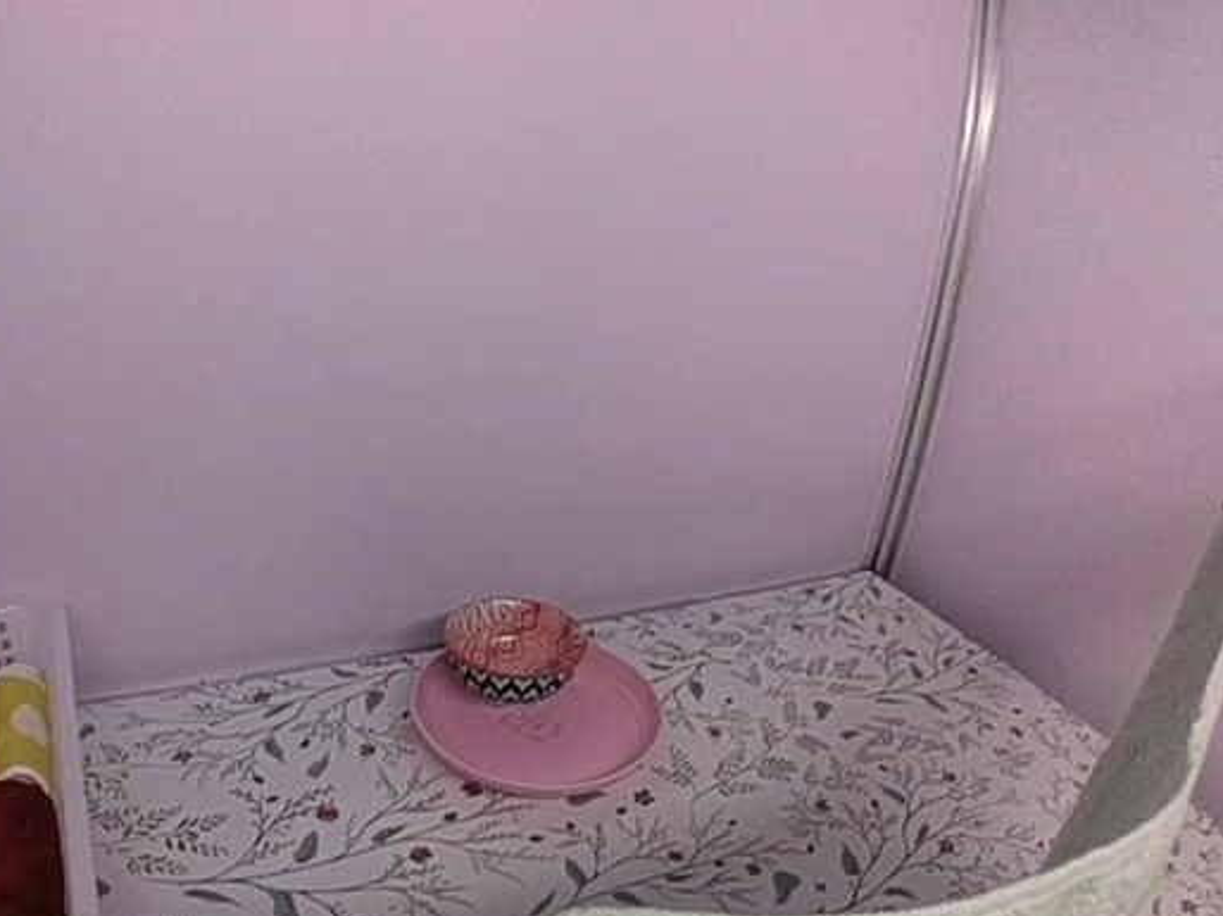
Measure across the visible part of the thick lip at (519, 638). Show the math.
Physical span ≈ 11.8 cm
Edges: (443, 638), (586, 638)
Span in pixels = 586 - 443 = 143 px
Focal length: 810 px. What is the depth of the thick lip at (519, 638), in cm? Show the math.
Distance = focal length × physical span / span in pixels = 810 × 11.8 / 143 = 66.8 cm
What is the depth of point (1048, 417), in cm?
75.8
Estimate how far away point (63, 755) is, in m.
0.401
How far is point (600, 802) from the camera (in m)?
0.573
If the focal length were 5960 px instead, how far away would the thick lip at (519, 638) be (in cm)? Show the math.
Distance = focal length × physical span / span in pixels = 5960 × 11.8 / 143 = 491.8 cm
